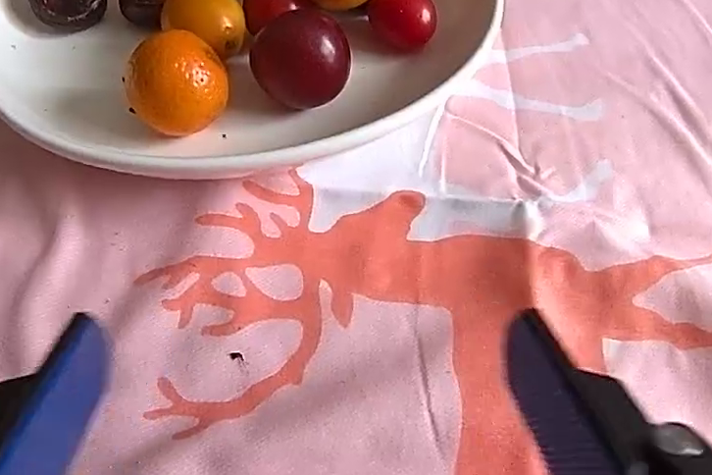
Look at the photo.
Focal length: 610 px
**Question:** Suppose the orange at [174, 83] was accidentally set down in the red tomato at [403, 17]'s spot. To return it, should it go right or left in this view?
**Answer:** left

**Question:** To tow the plate at [49, 83] further from the centre of the photo, which side of it should the rope be tied to, left or right?
**Answer:** left

**Question:** After a horizontal flip of the image, would the orange at [174, 83] sit on the left side of the red tomato at [403, 17]?
**Answer:** no

**Question:** If you counted objects on each side of the photo's vertical midline, which side's count, right or left, would leave out the plate at [49, 83]?
**Answer:** right

